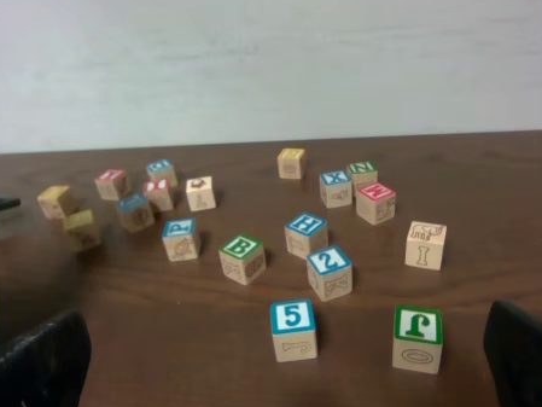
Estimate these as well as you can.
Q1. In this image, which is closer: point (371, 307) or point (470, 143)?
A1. Point (371, 307).

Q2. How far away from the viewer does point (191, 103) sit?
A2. Approximately 61.7 cm.

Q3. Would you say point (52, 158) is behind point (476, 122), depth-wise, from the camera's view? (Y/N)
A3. Y.

